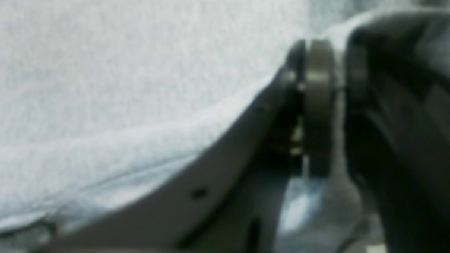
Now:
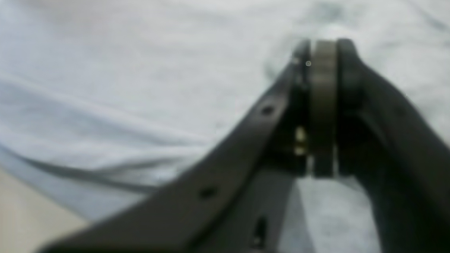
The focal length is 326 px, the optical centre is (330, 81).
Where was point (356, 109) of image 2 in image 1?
on the gripper
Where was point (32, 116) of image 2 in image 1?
out of view
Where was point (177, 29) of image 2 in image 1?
out of view
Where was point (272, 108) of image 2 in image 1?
on the gripper
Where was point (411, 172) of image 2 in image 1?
on the gripper
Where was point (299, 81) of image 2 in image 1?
on the gripper
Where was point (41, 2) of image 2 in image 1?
out of view
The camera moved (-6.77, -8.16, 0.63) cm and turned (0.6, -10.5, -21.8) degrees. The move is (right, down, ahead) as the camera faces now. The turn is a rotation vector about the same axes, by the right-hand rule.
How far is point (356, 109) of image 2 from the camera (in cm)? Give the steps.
Match in image 1: it moves with the camera, so can't triangulate
Depth ≈ 9.2 cm
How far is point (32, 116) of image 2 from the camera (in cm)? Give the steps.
Match in image 1: out of view, so can't triangulate
Depth ≈ 28.5 cm
